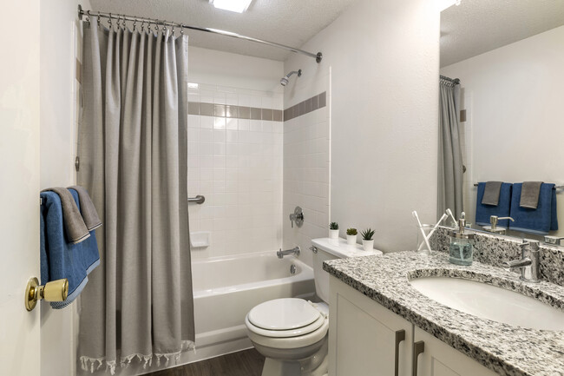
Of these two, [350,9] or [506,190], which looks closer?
[506,190]

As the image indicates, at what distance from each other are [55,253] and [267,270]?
1.99 m

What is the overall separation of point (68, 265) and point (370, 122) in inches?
65.2

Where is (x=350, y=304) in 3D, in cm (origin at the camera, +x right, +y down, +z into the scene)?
(23, 39, 94)

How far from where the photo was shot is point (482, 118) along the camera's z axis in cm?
112

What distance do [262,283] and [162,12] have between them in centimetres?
207

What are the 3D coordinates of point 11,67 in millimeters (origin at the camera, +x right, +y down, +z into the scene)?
(-471, -210, 496)

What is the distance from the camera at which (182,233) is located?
1.80 metres

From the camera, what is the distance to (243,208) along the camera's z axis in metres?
2.83

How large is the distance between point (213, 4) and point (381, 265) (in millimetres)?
1932

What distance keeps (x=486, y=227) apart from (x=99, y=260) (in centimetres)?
182

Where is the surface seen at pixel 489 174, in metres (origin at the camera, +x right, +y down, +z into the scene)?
(0.81, -0.05, 1.11)

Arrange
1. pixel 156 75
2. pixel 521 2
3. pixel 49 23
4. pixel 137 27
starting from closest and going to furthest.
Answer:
pixel 521 2
pixel 49 23
pixel 156 75
pixel 137 27

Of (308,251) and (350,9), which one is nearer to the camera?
(350,9)

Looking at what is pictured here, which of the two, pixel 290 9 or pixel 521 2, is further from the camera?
pixel 290 9

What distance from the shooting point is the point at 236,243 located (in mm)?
2797

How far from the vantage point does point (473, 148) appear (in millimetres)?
1168

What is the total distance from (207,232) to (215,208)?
23 cm

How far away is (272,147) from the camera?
293 cm

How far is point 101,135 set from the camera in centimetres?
162

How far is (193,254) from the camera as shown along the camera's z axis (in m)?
2.62

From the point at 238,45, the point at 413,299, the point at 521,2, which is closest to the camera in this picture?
the point at 413,299

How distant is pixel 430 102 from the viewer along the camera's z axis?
136 cm
